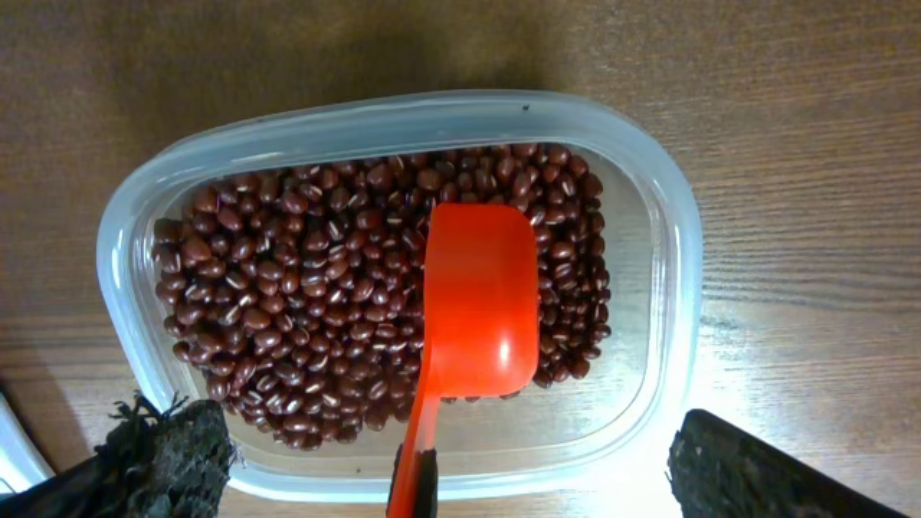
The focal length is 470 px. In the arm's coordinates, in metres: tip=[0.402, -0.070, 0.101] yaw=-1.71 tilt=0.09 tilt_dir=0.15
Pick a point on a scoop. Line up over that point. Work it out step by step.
Scoop: at (481, 251)
Going straight down, the gripper lands at: (459, 350)
Error right in the picture ~ 0.005 m
Error up in the picture ~ 0.025 m
Picture right, in the arm's axes = (cos(yaw), sin(yaw)) = (cos(-1.71), sin(-1.71)) = (-0.139, -0.990)
Picture up, in the arm's axes = (-sin(yaw), cos(yaw)) = (0.990, -0.139)
Move = error right * picture right + error up * picture up = 0.005 * (-0.139, -0.990) + 0.025 * (0.990, -0.139) = (0.024, -0.008) m
Goal = tip + move = (0.402, -0.070) + (0.024, -0.008) = (0.426, -0.078) m
Length of the move = sqrt(0.024**2 + (-0.008)**2) = 0.025 m
Lined up already (within 0.02 m)? 0.025 >= 0.02, so no
